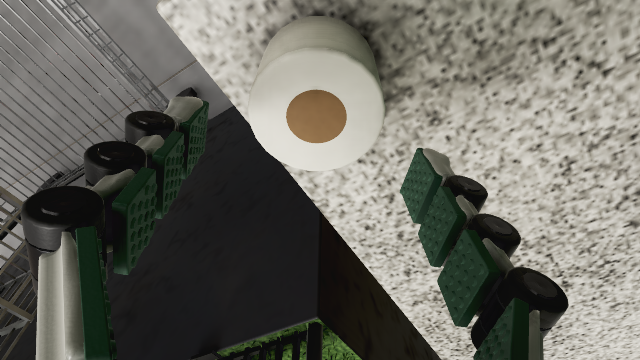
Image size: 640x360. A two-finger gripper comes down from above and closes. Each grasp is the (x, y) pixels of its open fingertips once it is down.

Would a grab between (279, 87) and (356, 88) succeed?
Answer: No

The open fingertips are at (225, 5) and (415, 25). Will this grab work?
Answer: No

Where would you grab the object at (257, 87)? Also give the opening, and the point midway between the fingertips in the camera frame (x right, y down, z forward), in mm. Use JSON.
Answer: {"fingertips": [[237, 83], [398, 92]], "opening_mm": 84, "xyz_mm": [-1, -48, 204]}

